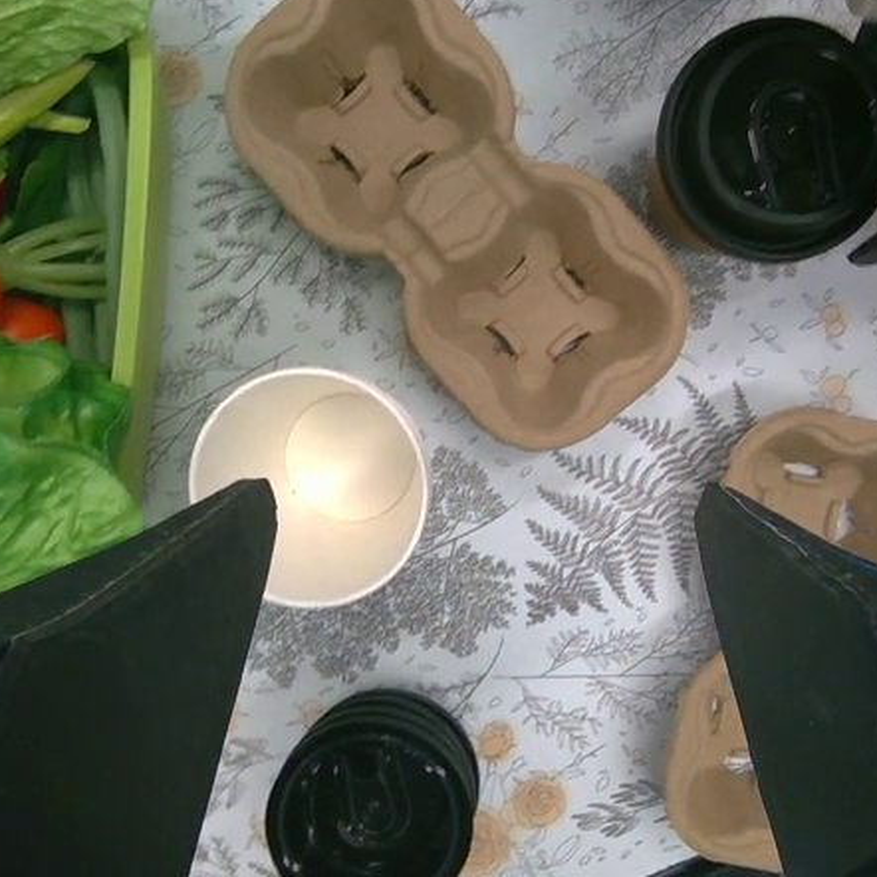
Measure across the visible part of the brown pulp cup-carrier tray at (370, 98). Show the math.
Physical size ≈ 21.2 cm
Opposite edges: (283, 0), (623, 407)
Size in the image = √((623 − 283)² + (407 − 0)²) = 530 px
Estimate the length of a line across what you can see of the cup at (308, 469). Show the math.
Physical size ≈ 8.8 cm
Opposite edges: (244, 386), (392, 577)
Size in the image = √((392 − 244)² + (577 − 386)²) = 242 px
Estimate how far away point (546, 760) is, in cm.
39.8
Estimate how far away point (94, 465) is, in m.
0.250
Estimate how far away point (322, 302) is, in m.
0.381
